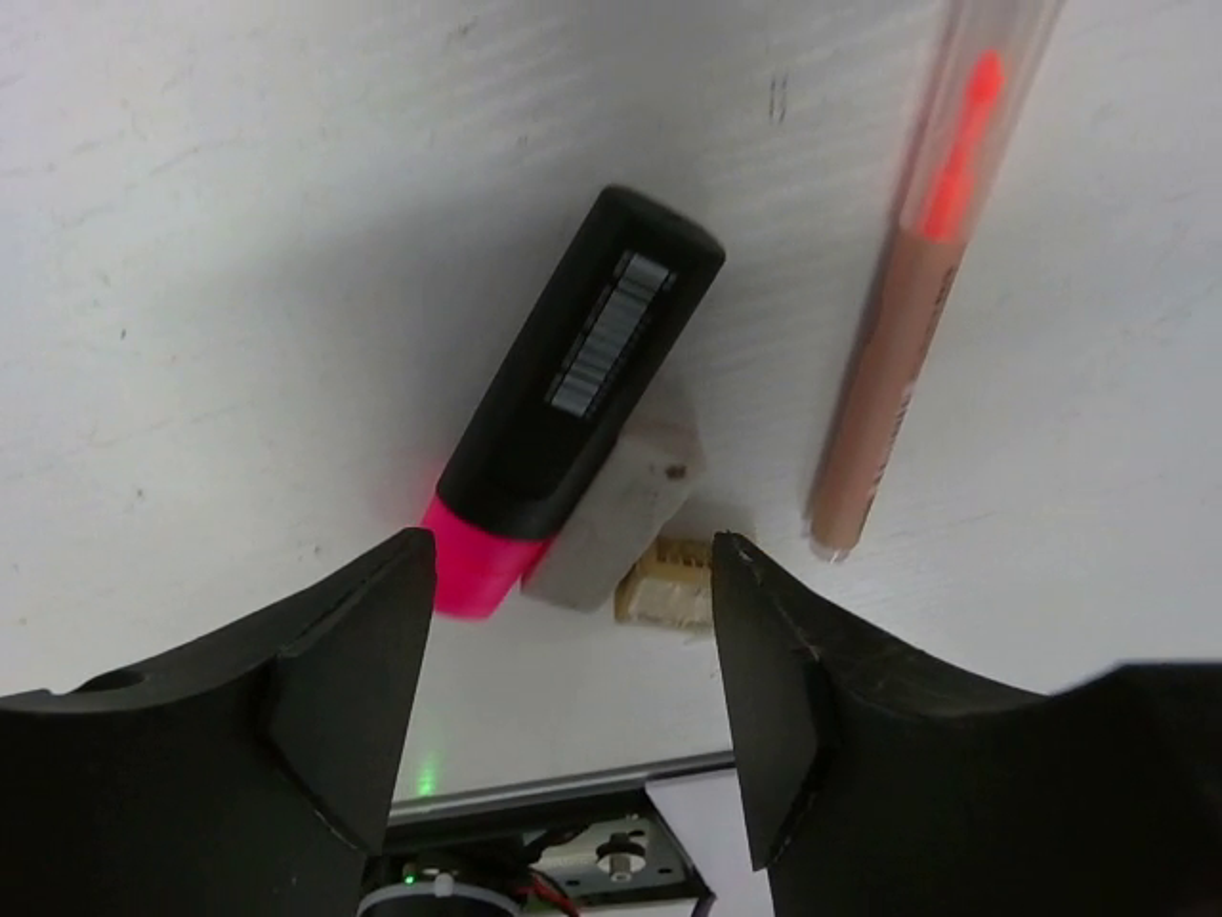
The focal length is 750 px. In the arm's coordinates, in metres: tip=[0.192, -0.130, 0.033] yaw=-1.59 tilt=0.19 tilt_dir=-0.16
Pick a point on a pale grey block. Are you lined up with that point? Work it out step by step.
Pale grey block: pixel (621, 512)
Where the gripper would land: (570, 511)
Offset right in the image ~ 0.011 m
Offset up in the image ~ -0.004 m
Image right, in the arm's axes = (cos(yaw), sin(yaw)) = (cos(-1.59), sin(-1.59)) = (-0.019, -1.000)
Image up, in the arm's axes = (-sin(yaw), cos(yaw)) = (1.000, -0.019)
Move = offset right * image right + offset up * image up = 0.011 * (-0.019, -1.000) + (-0.004) * (1.000, -0.019) = (-0.004, -0.011) m
Target = tip + move = (0.192, -0.130) + (-0.004, -0.011) = (0.188, -0.141) m
Length of the move = sqrt((-0.004)**2 + (-0.011)**2) = 0.012 m
Lined up (within 0.02 m)? 0.012 < 0.02, so yes
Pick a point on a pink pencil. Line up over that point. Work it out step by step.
Pink pencil: pixel (898, 363)
Where the gripper would land: (570, 511)
Offset right in the image ~ 0.062 m
Offset up in the image ~ 0.033 m
Image right, in the arm's axes = (cos(yaw), sin(yaw)) = (cos(-1.59), sin(-1.59)) = (-0.019, -1.000)
Image up, in the arm's axes = (-sin(yaw), cos(yaw)) = (1.000, -0.019)
Move = offset right * image right + offset up * image up = 0.062 * (-0.019, -1.000) + 0.033 * (1.000, -0.019) = (0.032, -0.063) m
Target = tip + move = (0.192, -0.130) + (0.032, -0.063) = (0.224, -0.193) m
Length of the move = sqrt(0.032**2 + (-0.063)**2) = 0.071 m
Lined up to begin with (within 0.02 m)? 0.071 >= 0.02, so no
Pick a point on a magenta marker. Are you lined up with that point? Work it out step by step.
Magenta marker: pixel (573, 392)
Where the gripper would land: (570, 511)
Offset right in the image ~ 0.002 m
Offset up in the image ~ 0.030 m
Image right, in the arm's axes = (cos(yaw), sin(yaw)) = (cos(-1.59), sin(-1.59)) = (-0.019, -1.000)
Image up, in the arm's axes = (-sin(yaw), cos(yaw)) = (1.000, -0.019)
Move = offset right * image right + offset up * image up = 0.002 * (-0.019, -1.000) + 0.030 * (1.000, -0.019) = (0.030, -0.003) m
Target = tip + move = (0.192, -0.130) + (0.030, -0.003) = (0.222, -0.133) m
Length of the move = sqrt(0.030**2 + (-0.003)**2) = 0.030 m
Lined up (within 0.02 m)? 0.030 >= 0.02, so no
